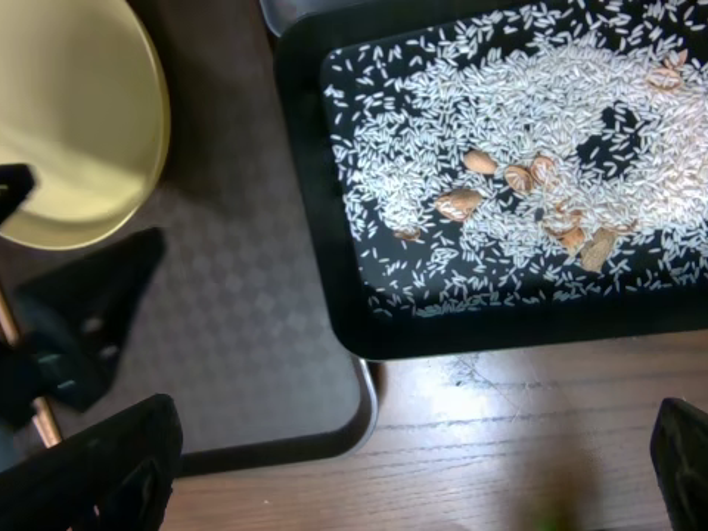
[request] In the tool frame, what's the up/down move from the current aim to the round yellow plate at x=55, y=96? (in inches) Answer in a sentence.
[reply] According to the wrist camera, the round yellow plate sits relative to the claw's center line at 1.6 inches up.
[request] How far is the round yellow plate displaced sideways from the gripper fingers? (in inches) Answer in a sentence.
[reply] Lining my fingers up with the round yellow plate takes a sideways move of 9.1 inches left.
[request] Question for the scene: gripper goes 5 inches ahead in its facing direction — is the round yellow plate still beyond it? Write 1 for yes and 0 for no.
[reply] 1
